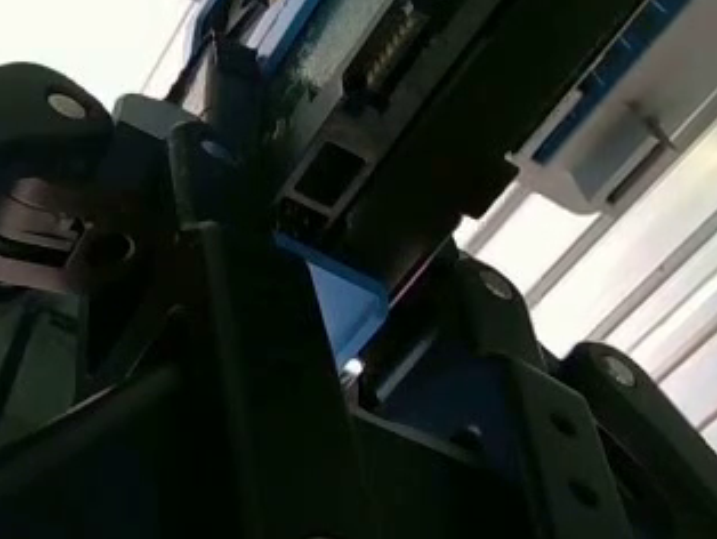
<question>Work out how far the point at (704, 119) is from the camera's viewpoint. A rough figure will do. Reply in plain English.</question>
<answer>It's 373 mm away.</answer>
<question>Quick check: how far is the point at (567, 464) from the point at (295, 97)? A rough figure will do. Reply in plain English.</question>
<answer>Somewhere around 62 mm.</answer>
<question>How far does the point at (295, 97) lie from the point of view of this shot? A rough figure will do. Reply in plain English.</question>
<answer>Maybe 129 mm.</answer>
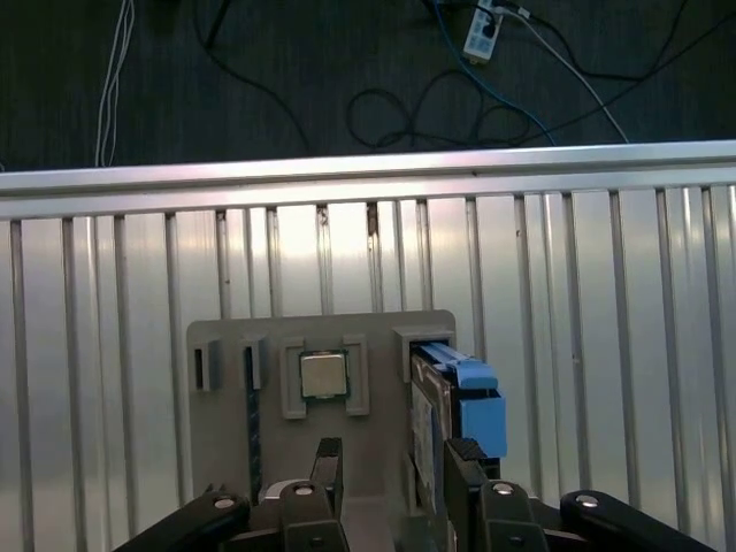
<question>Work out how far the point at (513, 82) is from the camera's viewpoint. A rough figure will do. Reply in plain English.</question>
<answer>It's 1230 mm away.</answer>
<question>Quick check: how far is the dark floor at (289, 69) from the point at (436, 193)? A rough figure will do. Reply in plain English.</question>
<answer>Somewhere around 1012 mm.</answer>
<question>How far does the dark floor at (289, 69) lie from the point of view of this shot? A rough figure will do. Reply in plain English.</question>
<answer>Maybe 1209 mm.</answer>
